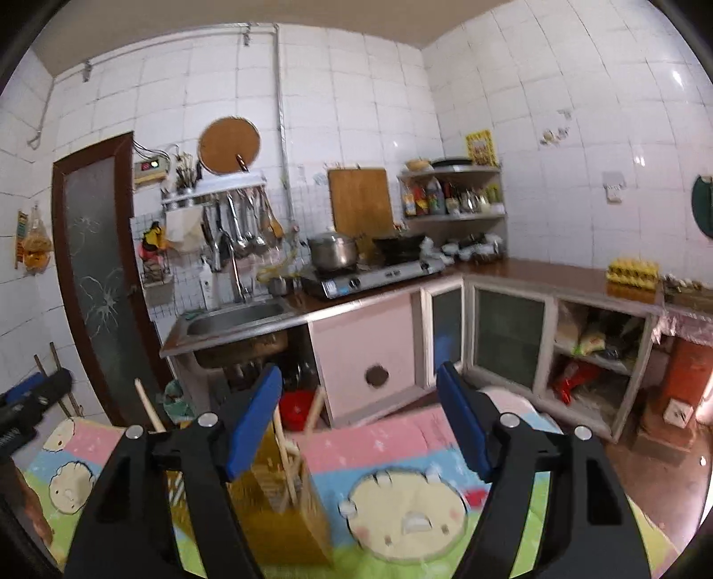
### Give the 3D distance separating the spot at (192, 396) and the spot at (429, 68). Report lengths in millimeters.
The distance is about 2893 mm.

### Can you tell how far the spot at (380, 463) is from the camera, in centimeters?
About 32.4 cm.

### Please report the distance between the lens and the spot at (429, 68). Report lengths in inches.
I'd estimate 70.2 in.

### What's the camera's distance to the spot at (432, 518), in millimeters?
The camera is 224 mm from the spot at (432, 518).

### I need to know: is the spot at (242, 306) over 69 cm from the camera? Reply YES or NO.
YES

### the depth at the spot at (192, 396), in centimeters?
About 92.0 cm from the camera.

